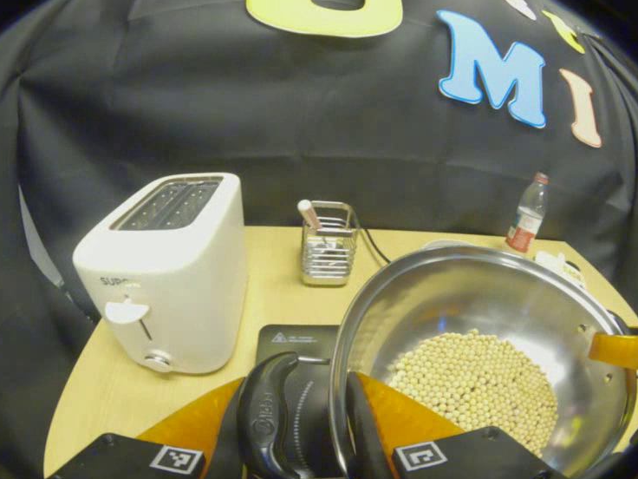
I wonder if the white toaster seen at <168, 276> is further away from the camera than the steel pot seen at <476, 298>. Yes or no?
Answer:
no
